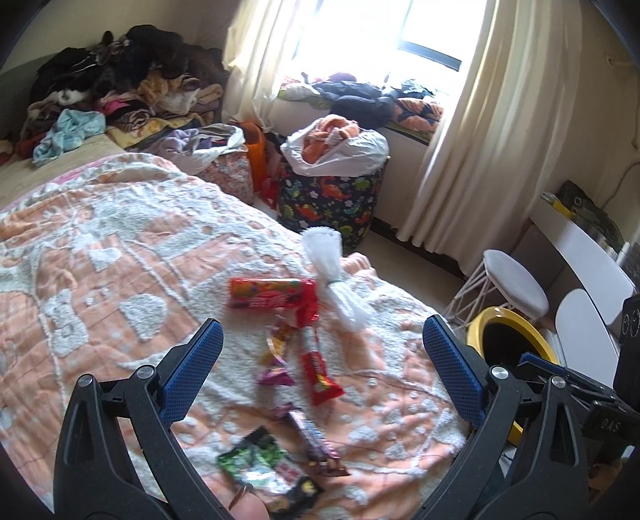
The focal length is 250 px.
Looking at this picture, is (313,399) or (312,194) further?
(312,194)

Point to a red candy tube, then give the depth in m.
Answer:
(270, 294), 0.247 m

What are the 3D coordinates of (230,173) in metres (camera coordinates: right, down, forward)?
(-0.464, -0.425, 1.184)

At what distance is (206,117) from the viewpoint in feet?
4.382

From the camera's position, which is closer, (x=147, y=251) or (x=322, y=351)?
(x=322, y=351)

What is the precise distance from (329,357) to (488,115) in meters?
1.275

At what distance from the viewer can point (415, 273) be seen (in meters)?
1.318

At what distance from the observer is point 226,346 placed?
8.28 inches

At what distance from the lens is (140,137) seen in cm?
100.5

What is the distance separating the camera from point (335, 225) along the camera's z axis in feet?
3.845

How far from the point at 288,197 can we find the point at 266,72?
86.1 cm

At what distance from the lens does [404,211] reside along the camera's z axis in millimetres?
1357

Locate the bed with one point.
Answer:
(100, 280)

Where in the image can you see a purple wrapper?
(276, 374)

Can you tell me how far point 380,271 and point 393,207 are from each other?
0.410 metres

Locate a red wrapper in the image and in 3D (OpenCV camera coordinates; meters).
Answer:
(318,370), at (-0.001, 0.102, 0.201)

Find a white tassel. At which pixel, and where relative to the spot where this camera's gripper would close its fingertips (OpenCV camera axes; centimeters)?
(334, 286), offset (1.7, 0.1, 15.0)

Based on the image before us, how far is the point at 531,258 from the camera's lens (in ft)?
3.461

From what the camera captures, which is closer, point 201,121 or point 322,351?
point 322,351

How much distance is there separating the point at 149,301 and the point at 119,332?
49 millimetres

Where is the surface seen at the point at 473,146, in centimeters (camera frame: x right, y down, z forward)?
(75.3, -53.0, 94.5)

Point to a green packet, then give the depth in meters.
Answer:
(256, 456), 0.134 meters

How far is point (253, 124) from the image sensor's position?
135.5 cm
